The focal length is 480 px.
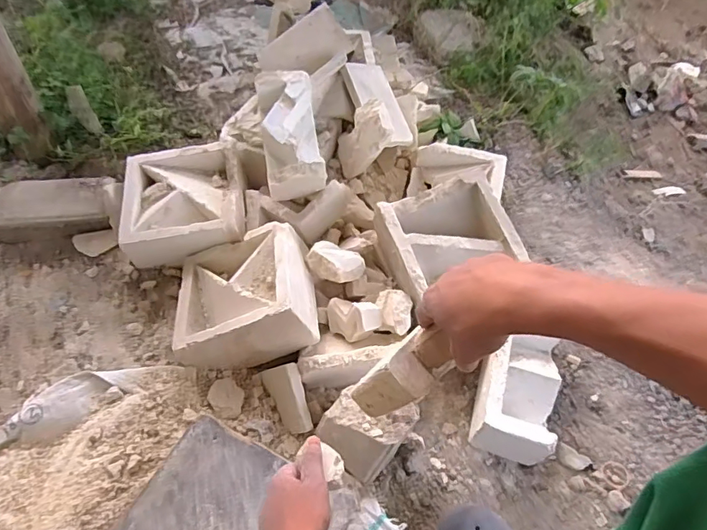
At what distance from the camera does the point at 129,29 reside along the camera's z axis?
1257mm

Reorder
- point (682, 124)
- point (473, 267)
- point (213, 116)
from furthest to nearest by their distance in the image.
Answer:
point (682, 124) → point (213, 116) → point (473, 267)

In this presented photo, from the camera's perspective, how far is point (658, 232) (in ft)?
3.90

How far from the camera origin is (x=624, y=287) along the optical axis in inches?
11.31

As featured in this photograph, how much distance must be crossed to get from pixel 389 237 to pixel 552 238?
38.3 centimetres

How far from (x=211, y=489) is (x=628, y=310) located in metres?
0.53

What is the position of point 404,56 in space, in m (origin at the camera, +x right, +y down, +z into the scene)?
(0.135, -0.558, 1.289)

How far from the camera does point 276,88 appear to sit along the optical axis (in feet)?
2.72

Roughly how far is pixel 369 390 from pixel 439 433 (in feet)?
0.86

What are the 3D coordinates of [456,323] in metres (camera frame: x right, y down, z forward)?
(0.077, 0.044, 0.360)

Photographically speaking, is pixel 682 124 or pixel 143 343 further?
pixel 682 124

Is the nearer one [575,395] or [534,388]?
[534,388]

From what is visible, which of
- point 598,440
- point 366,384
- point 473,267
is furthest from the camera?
point 598,440

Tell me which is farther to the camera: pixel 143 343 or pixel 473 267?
pixel 143 343

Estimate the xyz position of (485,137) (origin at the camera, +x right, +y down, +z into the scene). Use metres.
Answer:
(0.297, -0.288, 1.092)

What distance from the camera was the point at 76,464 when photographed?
62.7 cm

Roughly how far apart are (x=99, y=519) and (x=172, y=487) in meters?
0.09

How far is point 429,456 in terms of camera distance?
70.9 cm

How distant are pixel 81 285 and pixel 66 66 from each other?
1.599 ft

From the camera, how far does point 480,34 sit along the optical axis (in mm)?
1267

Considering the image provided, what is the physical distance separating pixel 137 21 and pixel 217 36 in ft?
0.67

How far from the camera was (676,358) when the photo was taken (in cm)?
26.7

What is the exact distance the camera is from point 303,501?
1.557 feet
